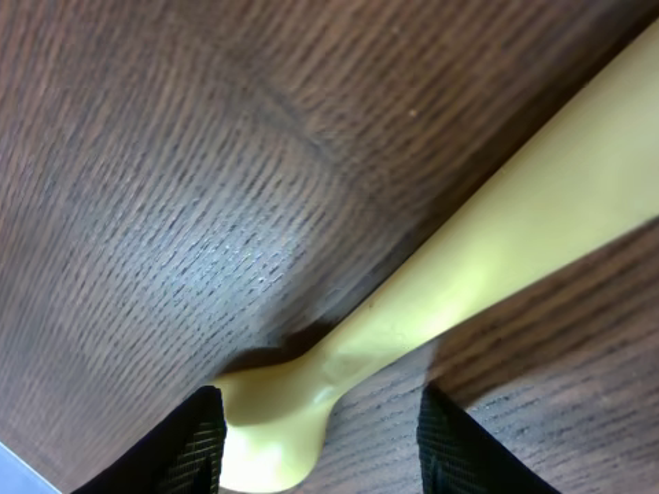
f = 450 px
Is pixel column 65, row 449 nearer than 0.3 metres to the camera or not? yes
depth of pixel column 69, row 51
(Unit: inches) about 3.4 inches
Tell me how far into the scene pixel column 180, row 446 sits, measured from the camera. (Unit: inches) about 2.7 inches
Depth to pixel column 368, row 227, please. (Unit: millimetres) about 83 millimetres
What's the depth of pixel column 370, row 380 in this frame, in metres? about 0.098 metres
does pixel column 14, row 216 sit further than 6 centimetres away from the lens yes
